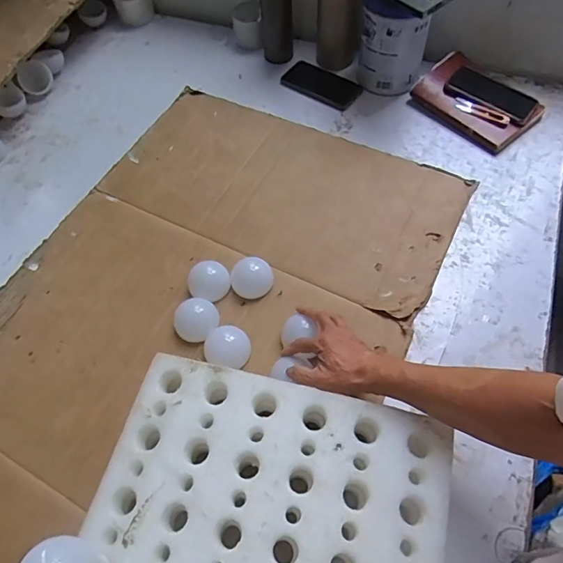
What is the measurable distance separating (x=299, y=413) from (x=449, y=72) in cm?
72.8

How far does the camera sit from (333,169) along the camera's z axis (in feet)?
2.671

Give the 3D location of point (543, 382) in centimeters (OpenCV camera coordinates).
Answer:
(24.8, 9.5, 43.7)

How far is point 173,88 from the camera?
972 millimetres

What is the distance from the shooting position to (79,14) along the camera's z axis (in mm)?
1086

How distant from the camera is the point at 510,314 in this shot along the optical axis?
26.89 inches

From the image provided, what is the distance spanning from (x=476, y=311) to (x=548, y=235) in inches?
7.67

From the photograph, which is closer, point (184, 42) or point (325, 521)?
point (325, 521)

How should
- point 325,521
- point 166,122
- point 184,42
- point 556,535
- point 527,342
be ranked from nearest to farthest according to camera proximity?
point 325,521, point 527,342, point 556,535, point 166,122, point 184,42

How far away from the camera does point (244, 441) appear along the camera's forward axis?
53.4 centimetres

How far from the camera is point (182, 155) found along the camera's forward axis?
881 mm

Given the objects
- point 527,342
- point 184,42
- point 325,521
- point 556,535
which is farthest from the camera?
point 184,42

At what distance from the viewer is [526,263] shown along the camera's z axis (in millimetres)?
727

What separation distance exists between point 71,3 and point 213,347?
80.9 centimetres

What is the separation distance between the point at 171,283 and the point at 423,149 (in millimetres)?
518

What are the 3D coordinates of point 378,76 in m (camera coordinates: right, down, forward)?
(0.189, -0.401, 0.906)

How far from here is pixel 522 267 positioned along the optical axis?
0.722 m

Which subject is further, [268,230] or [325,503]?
[268,230]

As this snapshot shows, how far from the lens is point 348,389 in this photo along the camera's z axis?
1.823ft

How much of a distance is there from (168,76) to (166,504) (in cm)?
84.9

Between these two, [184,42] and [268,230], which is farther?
[184,42]

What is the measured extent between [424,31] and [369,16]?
105 millimetres

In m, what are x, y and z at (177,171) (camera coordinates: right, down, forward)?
(-0.194, -0.205, 0.858)
